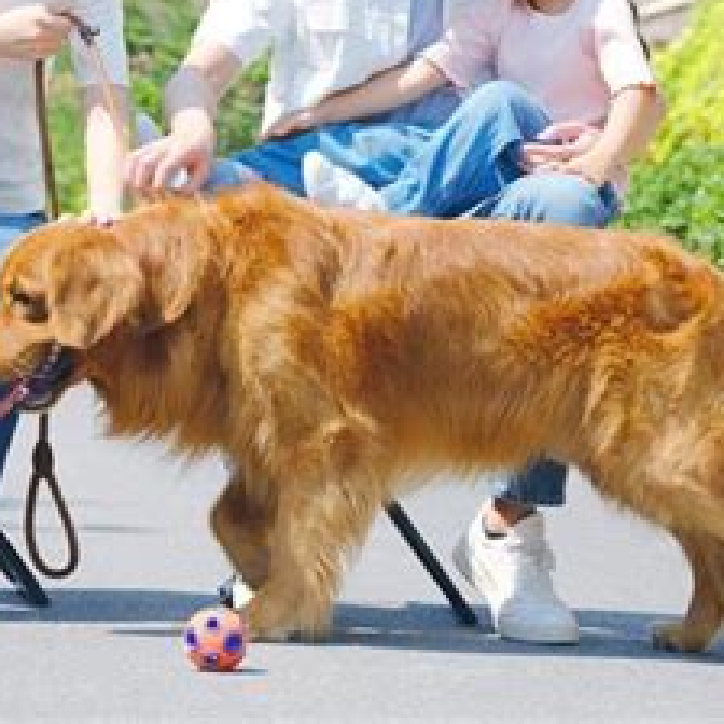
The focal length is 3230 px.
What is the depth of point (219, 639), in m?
6.484
